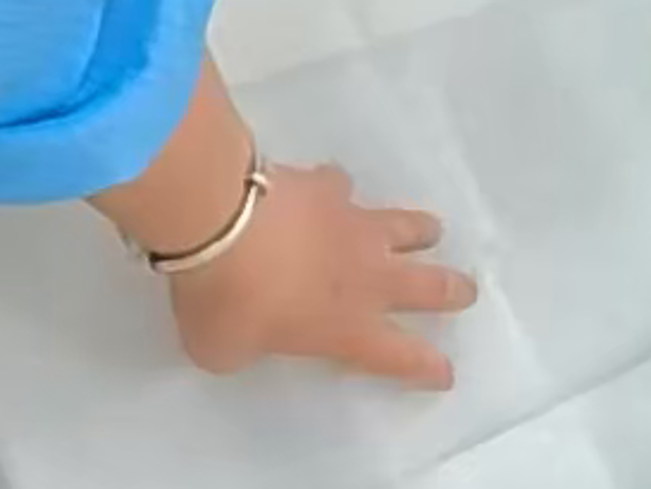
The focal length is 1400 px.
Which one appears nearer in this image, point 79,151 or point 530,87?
point 79,151

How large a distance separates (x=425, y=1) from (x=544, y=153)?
8.6 cm

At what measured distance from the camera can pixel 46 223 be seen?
0.587 m

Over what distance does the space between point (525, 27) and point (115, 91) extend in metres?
0.320

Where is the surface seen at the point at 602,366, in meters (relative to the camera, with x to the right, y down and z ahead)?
(0.117, 0.052, 0.606)

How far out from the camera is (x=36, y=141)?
34.9 cm

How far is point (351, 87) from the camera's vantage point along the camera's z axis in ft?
2.019

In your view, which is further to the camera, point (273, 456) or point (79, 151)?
point (273, 456)

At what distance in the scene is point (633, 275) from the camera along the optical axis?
2.015 ft

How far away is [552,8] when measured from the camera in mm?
625

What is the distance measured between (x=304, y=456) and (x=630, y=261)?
0.165 m

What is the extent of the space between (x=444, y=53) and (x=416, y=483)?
0.613ft

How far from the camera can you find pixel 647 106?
2.044 feet

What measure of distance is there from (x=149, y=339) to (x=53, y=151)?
0.814 ft

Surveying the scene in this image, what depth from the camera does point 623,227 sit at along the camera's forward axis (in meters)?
0.617

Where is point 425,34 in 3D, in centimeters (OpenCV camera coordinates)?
(4.4, -9.3, 62.1)

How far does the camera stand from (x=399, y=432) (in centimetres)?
59.4

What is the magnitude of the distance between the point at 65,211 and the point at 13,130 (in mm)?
245

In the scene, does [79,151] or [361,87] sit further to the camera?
[361,87]

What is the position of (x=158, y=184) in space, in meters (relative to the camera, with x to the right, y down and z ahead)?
(-0.053, -0.019, 0.443)

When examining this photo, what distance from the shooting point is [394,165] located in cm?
61.5
